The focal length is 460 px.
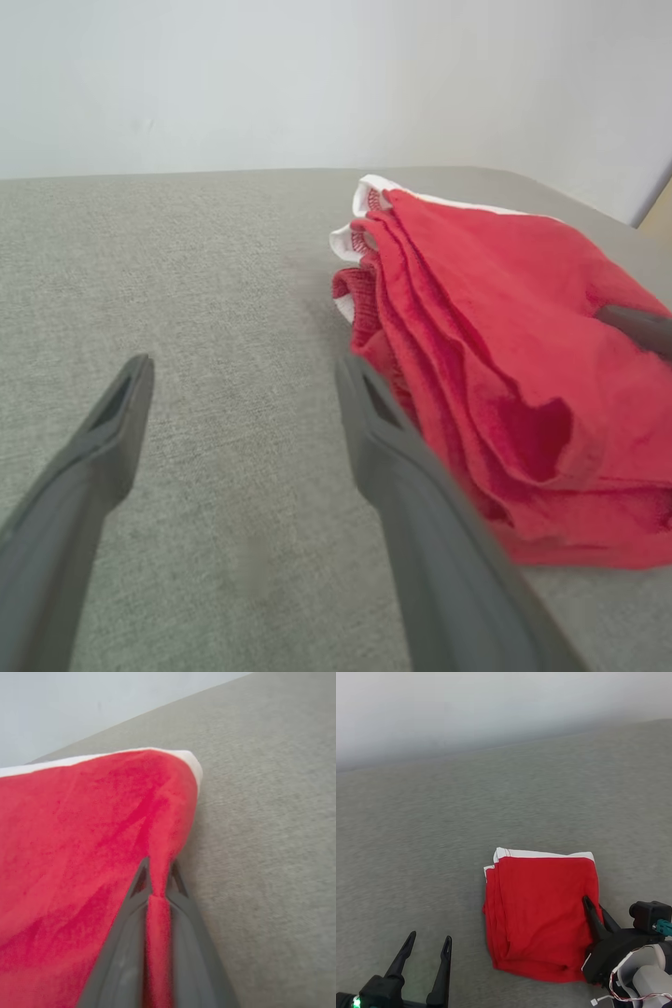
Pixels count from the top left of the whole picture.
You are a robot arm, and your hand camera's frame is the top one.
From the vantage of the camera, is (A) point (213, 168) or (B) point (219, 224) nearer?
(B) point (219, 224)

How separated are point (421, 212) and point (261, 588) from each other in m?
0.171

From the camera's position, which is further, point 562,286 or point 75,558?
point 562,286

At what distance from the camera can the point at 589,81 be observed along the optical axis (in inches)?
35.64

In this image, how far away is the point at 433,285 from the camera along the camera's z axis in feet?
0.658

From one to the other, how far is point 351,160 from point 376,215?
0.533 m

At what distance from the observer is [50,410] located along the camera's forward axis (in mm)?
146

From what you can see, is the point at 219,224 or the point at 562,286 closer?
the point at 562,286

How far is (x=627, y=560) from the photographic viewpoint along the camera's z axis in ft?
0.581

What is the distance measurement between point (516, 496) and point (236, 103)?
1.819 ft

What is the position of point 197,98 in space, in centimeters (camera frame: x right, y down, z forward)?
(-16.4, -28.4, 52.5)

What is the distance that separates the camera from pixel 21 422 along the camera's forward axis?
13.9 cm

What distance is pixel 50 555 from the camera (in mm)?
56

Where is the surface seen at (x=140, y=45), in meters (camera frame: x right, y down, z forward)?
(-0.207, -0.315, 0.459)

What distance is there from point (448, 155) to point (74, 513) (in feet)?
2.802

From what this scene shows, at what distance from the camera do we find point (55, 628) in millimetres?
54

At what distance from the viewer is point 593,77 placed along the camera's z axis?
90.5 cm
